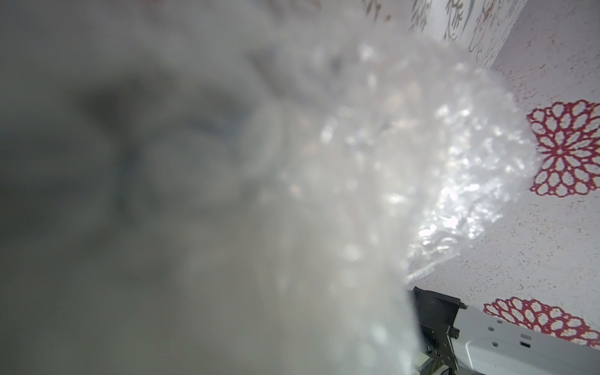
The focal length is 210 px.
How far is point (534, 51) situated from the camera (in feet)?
1.393

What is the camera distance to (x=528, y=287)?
0.492 m

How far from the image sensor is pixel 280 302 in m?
0.060

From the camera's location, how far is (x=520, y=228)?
48.1cm

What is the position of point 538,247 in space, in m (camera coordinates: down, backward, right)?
(0.130, -0.470, 0.557)

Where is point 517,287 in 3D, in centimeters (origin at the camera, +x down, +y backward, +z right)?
(23.2, -50.5, 54.9)

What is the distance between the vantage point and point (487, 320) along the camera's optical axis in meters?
0.295

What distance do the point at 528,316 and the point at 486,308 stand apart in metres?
0.076

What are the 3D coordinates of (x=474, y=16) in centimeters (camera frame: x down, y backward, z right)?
(-9.0, -11.9, 10.5)

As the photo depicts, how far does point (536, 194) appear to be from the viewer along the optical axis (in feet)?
1.492

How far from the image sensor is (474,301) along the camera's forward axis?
57.6 cm

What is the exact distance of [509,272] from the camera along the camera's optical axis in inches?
20.03

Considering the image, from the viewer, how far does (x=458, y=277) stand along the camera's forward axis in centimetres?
58.9
